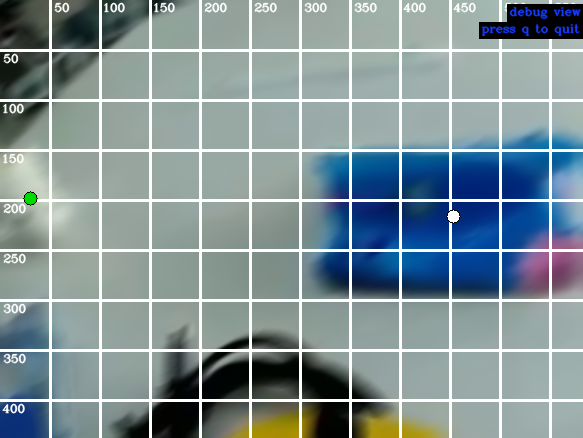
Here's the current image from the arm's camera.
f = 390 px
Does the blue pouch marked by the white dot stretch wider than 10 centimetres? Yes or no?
No
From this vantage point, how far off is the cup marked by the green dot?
Roughly 25.6 centimetres
